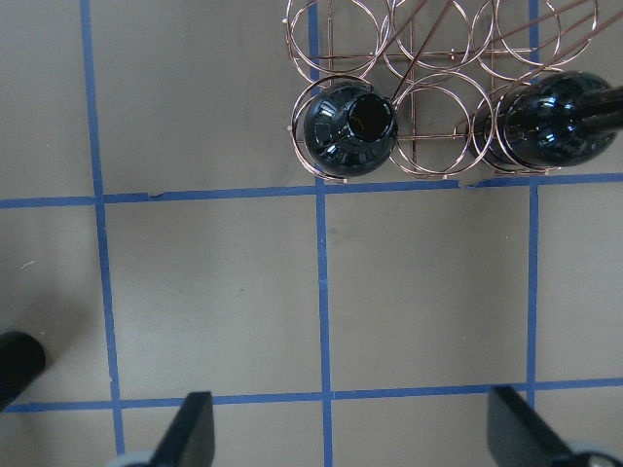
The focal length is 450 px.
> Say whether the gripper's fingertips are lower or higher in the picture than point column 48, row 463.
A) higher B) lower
A) higher
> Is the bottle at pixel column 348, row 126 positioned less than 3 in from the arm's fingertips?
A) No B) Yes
A) No
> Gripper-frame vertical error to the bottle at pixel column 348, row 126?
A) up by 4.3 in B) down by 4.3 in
A) up by 4.3 in
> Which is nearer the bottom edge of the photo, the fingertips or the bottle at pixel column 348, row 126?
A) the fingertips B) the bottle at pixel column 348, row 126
A) the fingertips
